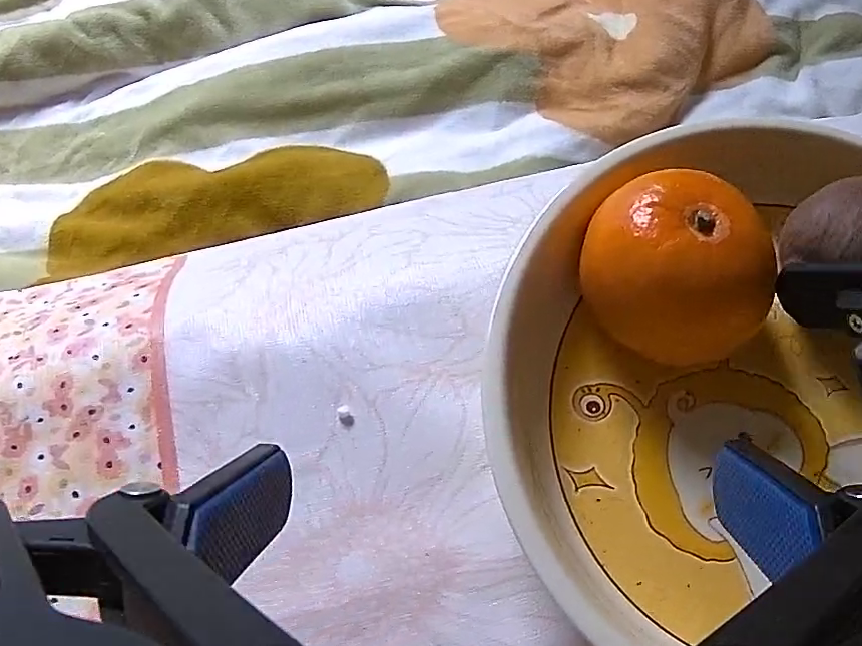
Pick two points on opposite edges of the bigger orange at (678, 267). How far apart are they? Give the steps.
Real size: about 5.6 cm
Opposite edges: (678, 169), (678, 365)
Apparent size = 365 - 169 = 196 px
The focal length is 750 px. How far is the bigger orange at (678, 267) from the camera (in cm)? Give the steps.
Depth = focal length * real size / apparent size = 750 * 5.6 / 196 = 21.4 cm
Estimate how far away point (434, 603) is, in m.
0.19
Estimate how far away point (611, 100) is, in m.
0.54
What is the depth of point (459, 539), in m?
0.20
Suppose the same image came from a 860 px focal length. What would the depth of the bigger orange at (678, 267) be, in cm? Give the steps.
Depth = focal length * real size / apparent size = 860 * 5.6 / 196 = 24.6 cm
